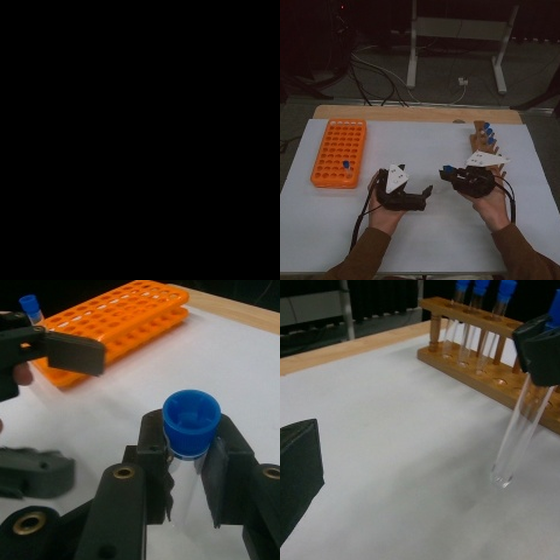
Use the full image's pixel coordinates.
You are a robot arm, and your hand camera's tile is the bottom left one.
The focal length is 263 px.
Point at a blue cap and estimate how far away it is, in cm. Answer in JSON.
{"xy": [192, 423], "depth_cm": 9.2}
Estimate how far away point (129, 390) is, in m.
0.327
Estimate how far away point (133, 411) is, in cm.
30.1
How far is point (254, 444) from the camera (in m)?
0.247
